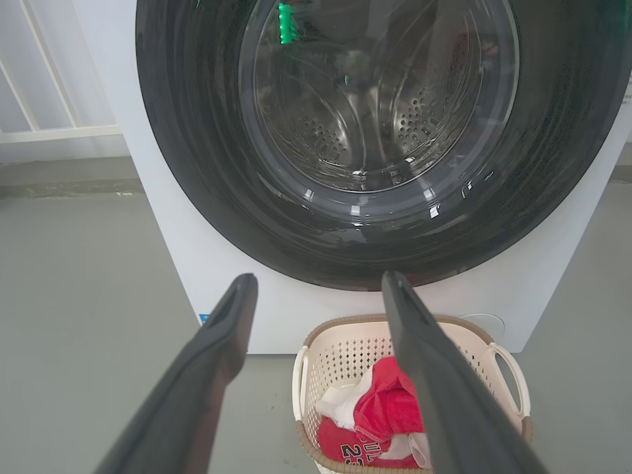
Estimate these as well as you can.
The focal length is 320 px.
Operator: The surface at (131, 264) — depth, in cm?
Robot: It's about 95.1 cm away.
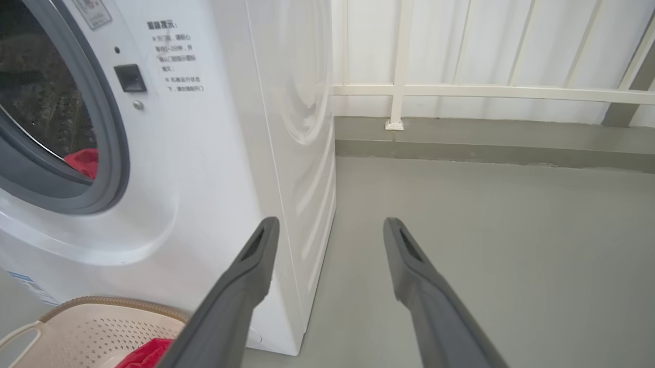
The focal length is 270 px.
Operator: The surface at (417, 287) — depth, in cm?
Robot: It's about 7.6 cm away.
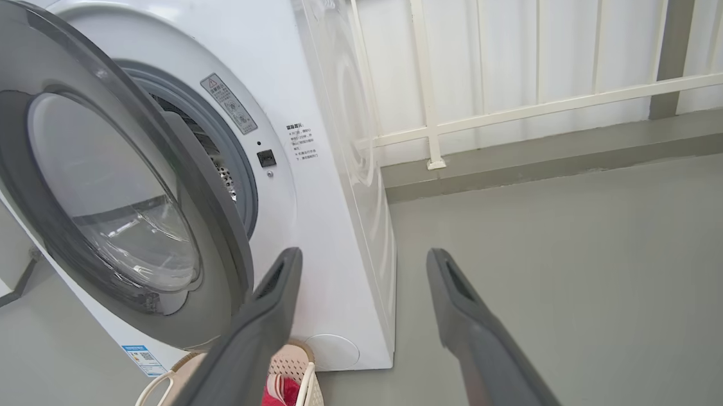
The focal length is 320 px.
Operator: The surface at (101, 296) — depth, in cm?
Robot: It's about 52.1 cm away.
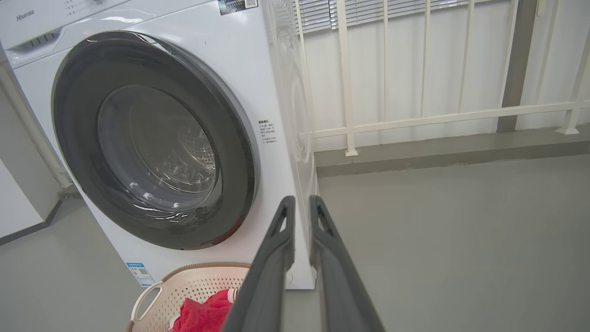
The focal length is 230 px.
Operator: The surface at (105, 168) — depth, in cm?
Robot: It's about 56.1 cm away.
